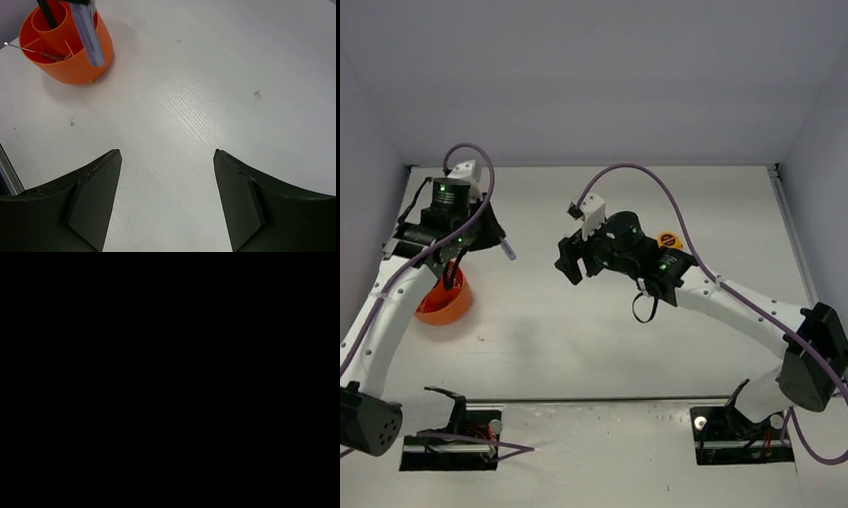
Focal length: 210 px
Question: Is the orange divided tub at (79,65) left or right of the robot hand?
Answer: left

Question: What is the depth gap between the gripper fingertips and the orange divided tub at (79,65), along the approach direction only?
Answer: ~22.6 centimetres

